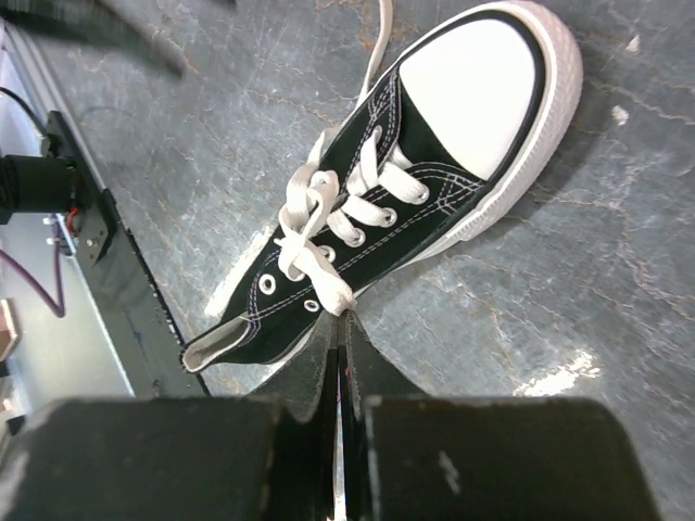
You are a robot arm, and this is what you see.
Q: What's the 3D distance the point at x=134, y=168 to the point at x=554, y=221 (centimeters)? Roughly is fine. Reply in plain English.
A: Straight-line distance, the point at x=134, y=168 to the point at x=554, y=221: 39 cm.
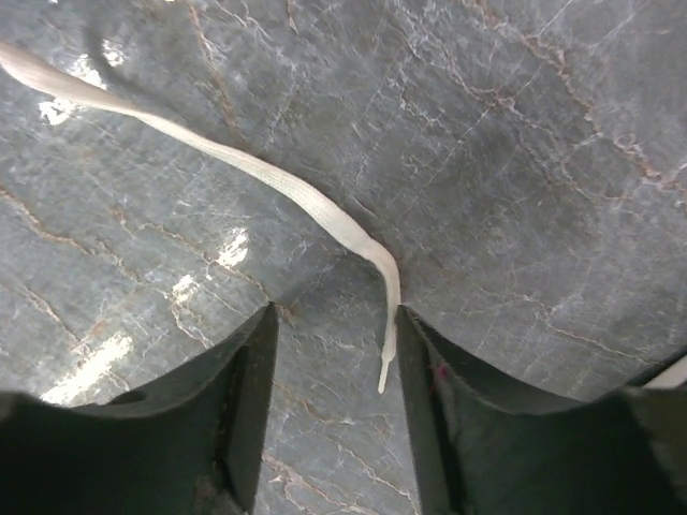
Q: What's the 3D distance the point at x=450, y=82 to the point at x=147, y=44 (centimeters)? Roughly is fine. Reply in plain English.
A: Straight-line distance, the point at x=450, y=82 to the point at x=147, y=44: 9 cm.
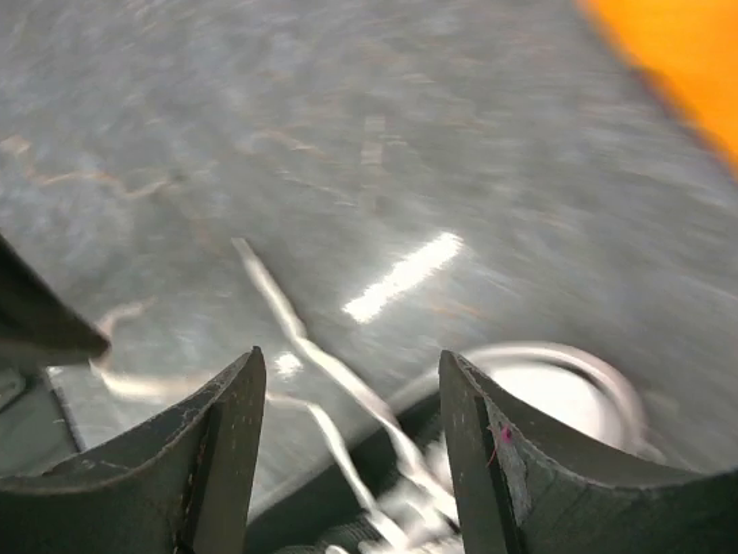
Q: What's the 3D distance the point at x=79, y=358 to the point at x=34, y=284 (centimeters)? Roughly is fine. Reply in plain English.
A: Straight-line distance, the point at x=79, y=358 to the point at x=34, y=284: 4 cm.
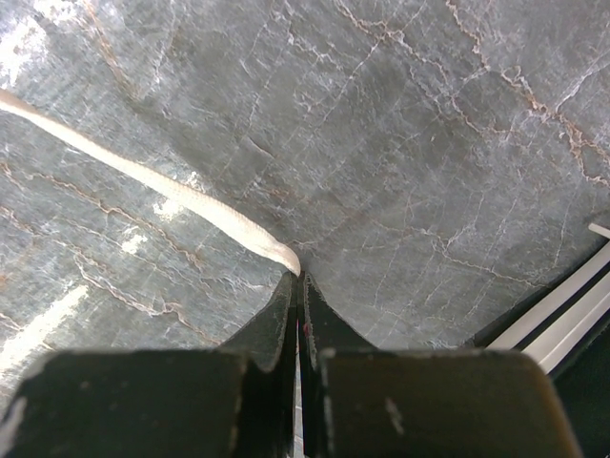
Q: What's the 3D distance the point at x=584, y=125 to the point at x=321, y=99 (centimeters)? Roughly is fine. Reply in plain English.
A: Straight-line distance, the point at x=584, y=125 to the point at x=321, y=99: 10 cm.
